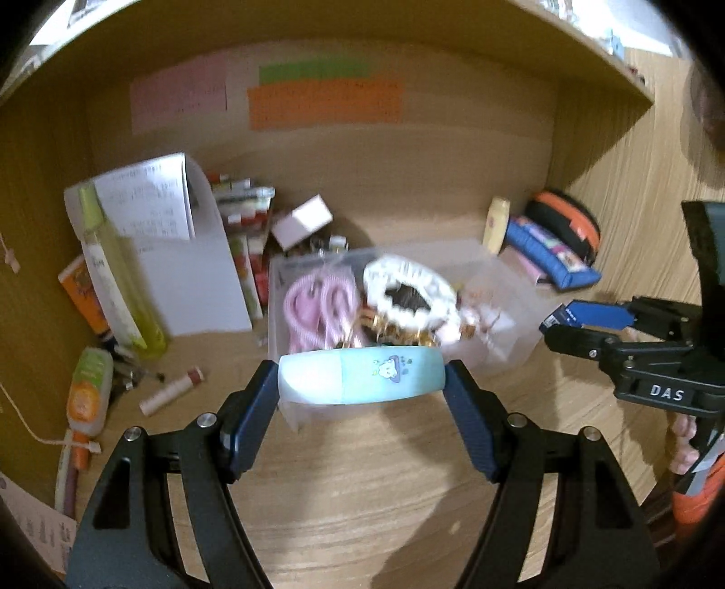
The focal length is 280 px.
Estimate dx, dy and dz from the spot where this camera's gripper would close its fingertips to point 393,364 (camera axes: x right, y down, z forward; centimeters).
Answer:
(1.3, -0.6, -2.2)

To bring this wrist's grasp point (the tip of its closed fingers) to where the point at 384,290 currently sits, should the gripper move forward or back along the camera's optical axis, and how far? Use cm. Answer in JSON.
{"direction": "forward", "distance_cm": 10.3}

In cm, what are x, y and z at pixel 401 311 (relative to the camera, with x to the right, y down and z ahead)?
(3.2, 1.5, 22.7)

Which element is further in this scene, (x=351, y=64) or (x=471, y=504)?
(x=351, y=64)

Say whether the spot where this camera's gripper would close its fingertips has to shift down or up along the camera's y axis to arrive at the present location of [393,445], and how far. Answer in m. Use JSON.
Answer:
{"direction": "down", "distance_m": 0.092}

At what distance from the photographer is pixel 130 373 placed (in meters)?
0.23

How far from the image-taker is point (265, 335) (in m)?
0.31

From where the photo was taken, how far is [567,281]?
1.066 feet

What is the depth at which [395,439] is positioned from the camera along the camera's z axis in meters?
0.21

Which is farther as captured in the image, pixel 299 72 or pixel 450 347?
pixel 299 72

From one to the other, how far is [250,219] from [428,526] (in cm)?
31.4

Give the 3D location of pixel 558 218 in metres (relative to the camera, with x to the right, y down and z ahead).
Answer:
(0.322, -0.123, 0.365)

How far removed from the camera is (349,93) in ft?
0.99

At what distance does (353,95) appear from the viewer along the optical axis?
0.31m

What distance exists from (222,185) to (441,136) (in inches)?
12.60

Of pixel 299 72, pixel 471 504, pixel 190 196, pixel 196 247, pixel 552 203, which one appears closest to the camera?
pixel 471 504

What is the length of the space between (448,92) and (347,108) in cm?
15.7

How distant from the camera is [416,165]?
0.39 meters

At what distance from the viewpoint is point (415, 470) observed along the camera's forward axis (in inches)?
7.37

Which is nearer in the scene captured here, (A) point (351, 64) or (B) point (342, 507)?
(B) point (342, 507)

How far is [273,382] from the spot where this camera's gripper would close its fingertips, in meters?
0.04

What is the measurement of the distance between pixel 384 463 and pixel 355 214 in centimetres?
33.8

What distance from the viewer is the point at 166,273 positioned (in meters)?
0.25

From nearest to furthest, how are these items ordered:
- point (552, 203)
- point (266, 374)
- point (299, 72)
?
point (266, 374)
point (299, 72)
point (552, 203)

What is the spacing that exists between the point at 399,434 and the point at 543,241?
1.190 feet

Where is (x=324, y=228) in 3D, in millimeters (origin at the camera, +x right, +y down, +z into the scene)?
(-53, -90, 376)

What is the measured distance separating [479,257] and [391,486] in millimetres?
284
